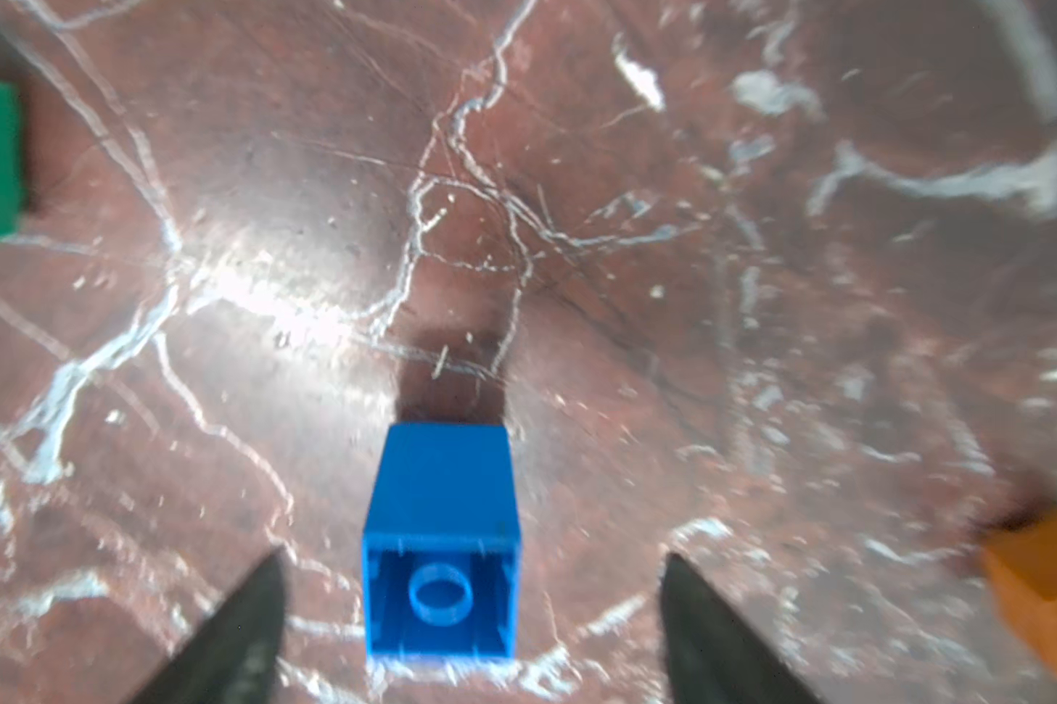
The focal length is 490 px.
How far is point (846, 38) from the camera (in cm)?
10.7
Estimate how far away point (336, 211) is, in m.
0.118
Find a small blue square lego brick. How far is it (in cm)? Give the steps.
Position in the image: (442, 541)
Endpoints: (361, 547), (521, 547)
Size in pixels = 521 - 361 = 160 px
True size ≈ 3.2 cm
Distance = focal length · true size / size in pixels = 490 · 3.2 / 160 = 9.8 cm
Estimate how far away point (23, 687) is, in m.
0.169
